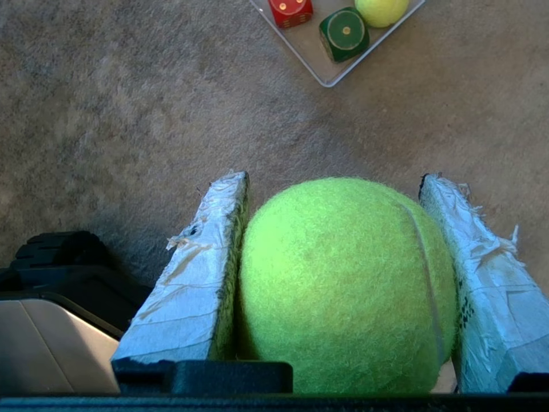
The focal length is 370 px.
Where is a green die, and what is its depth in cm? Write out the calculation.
Location: (342, 29)
Endpoints: (323, 45), (365, 24)
Size in pixels = sqrt((365 - 323)^2 + (45 - 24)^2) = 47 px
True size: about 5.6 cm
Depth = focal length * true size / size in pixels = 370 * 5.6 / 47 = 44.1 cm
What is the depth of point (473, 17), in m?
0.487
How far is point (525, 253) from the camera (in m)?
0.555
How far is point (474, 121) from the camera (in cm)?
51.4
